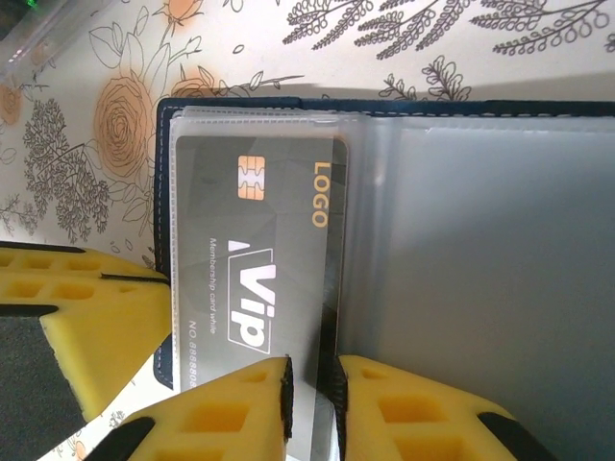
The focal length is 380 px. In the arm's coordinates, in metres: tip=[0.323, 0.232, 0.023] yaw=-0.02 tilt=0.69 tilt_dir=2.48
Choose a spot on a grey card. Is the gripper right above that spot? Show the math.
Grey card: at (255, 259)
Where the gripper would land: (315, 373)
Gap right in the picture: about -0.017 m
Gap up in the picture: about 0.028 m
Picture right, in the arm's axes = (cos(yaw), sin(yaw)) = (cos(-0.02), sin(-0.02)) = (1.000, -0.020)
Picture up, in the arm's axes = (-sin(yaw), cos(yaw)) = (0.020, 1.000)
Move = gap right * picture right + gap up * picture up = -0.017 * (1.000, -0.020) + 0.028 * (0.020, 1.000) = (-0.016, 0.028) m
Target = tip + move = (0.323, 0.232) + (-0.016, 0.028) = (0.307, 0.260) m
Length of the move = sqrt((-0.016)^2 + 0.028^2) = 0.032 m
Lined up (within 0.02 m)? 0.032 >= 0.02, so no
